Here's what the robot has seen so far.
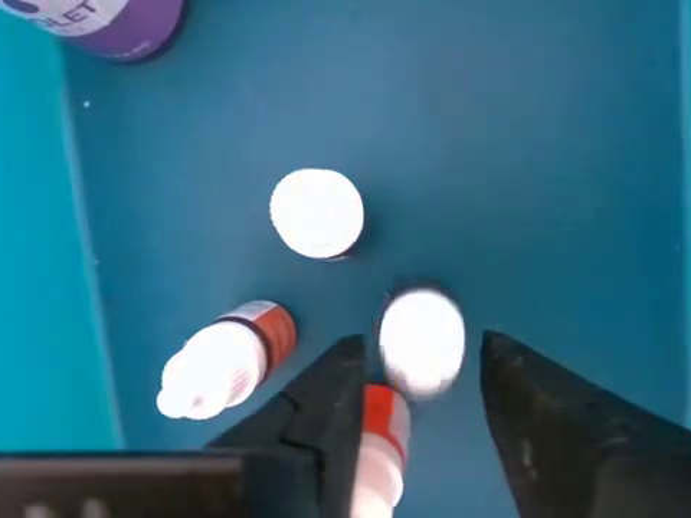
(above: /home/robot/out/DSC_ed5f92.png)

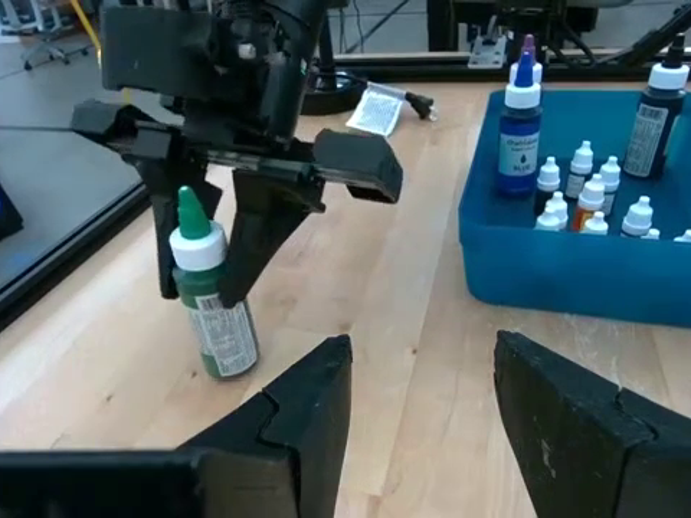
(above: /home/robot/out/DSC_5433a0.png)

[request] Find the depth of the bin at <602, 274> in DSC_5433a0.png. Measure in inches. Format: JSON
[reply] {"estimate_in": 10.9}
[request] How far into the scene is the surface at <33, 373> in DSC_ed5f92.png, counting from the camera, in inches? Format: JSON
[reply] {"estimate_in": 4.9}
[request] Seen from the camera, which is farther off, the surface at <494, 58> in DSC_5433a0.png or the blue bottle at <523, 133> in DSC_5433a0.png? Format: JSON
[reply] {"estimate": "surface at <494, 58> in DSC_5433a0.png"}
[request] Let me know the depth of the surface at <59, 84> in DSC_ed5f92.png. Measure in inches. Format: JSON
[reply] {"estimate_in": 5.4}
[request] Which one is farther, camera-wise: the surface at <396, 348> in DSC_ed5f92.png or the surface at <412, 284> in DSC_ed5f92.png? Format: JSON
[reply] {"estimate": "surface at <412, 284> in DSC_ed5f92.png"}
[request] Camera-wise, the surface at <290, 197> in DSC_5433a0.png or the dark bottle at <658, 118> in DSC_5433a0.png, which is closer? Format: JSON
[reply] {"estimate": "surface at <290, 197> in DSC_5433a0.png"}
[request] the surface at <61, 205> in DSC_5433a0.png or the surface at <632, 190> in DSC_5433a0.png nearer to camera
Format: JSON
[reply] {"estimate": "surface at <632, 190> in DSC_5433a0.png"}
